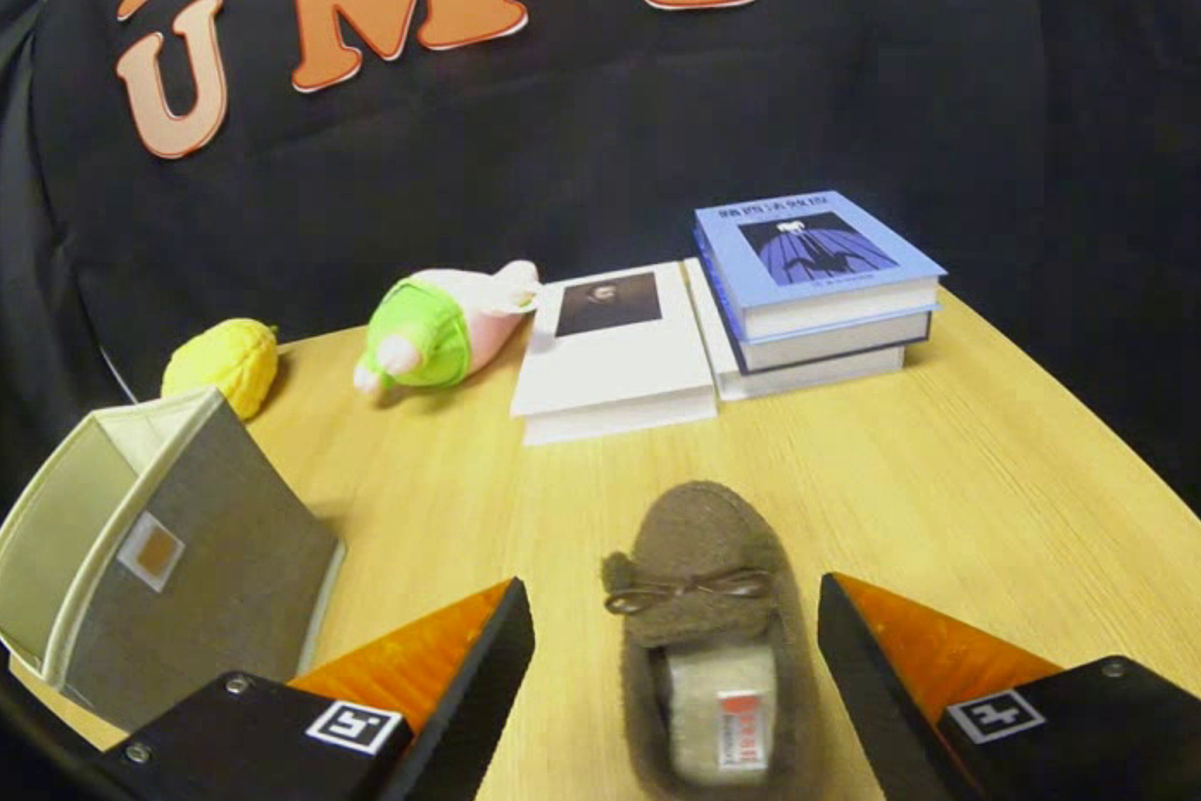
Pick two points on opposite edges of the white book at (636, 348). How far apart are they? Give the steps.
True size ≈ 16.0 cm
Endpoints: (521, 368), (700, 338)
Size in the image = √((700 − 521)² + (368 − 338)²) = 181 px
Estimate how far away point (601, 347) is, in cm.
49.8
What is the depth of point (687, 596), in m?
0.214
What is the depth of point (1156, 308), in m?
0.628
